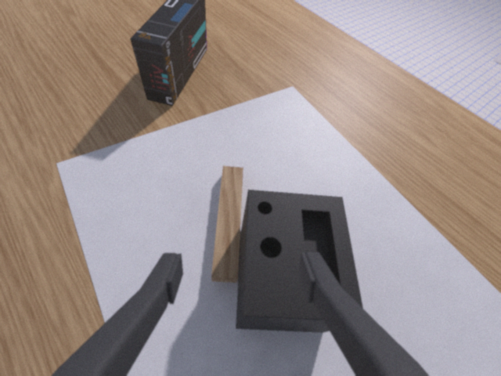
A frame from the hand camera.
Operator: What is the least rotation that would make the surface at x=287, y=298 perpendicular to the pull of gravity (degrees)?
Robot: 0
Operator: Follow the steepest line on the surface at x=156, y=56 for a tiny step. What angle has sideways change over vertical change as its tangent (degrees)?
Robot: 0
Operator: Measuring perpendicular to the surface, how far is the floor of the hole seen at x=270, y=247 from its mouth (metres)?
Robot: 0.021
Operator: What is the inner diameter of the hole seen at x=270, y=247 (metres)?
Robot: 0.012
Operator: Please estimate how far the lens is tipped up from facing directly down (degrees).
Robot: 33
